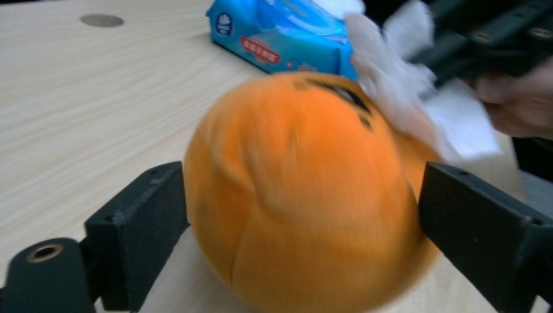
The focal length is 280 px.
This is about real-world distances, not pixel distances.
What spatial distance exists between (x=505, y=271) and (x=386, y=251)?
0.026 m

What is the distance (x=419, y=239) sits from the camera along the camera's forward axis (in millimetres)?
87

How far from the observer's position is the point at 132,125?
228 mm

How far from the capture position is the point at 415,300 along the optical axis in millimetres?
165

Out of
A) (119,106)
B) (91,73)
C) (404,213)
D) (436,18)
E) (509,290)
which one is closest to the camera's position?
(509,290)

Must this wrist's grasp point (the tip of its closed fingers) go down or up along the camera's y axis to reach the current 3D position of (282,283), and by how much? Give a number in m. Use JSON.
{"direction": "down", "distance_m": 0.027}

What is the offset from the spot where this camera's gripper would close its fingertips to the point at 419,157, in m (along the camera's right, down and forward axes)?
(0.052, -0.007, 0.009)

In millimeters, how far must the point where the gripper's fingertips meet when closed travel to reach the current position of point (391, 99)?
51

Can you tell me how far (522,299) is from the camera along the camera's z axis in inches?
2.51

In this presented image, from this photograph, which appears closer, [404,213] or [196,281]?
[404,213]

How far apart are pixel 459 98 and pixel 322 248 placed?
109 millimetres

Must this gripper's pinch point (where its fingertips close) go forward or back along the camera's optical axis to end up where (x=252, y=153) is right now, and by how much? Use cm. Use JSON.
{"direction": "back", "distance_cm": 3.3}

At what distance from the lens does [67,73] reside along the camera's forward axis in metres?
0.263

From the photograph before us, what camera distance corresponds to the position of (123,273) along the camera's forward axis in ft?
0.202

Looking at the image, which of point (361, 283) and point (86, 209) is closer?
point (361, 283)

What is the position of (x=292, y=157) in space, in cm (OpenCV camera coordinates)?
(0.4, 0.0, 7.8)

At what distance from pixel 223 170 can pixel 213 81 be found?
0.244 meters

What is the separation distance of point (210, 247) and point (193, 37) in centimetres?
36.7

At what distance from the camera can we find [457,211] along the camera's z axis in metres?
0.077

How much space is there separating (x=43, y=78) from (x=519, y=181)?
464 millimetres

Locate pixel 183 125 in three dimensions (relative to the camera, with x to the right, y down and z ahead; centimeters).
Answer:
(-7.9, -2.6, 24.0)

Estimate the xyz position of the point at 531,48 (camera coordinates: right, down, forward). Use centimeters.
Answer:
(11.8, -5.0, 13.0)

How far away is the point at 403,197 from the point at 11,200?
20.4 centimetres

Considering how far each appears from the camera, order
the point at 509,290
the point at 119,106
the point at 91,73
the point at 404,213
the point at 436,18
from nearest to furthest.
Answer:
1. the point at 509,290
2. the point at 404,213
3. the point at 436,18
4. the point at 119,106
5. the point at 91,73

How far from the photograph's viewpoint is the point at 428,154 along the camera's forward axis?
4.85 inches

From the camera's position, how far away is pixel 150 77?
0.941 ft

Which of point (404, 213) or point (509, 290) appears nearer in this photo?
point (509, 290)
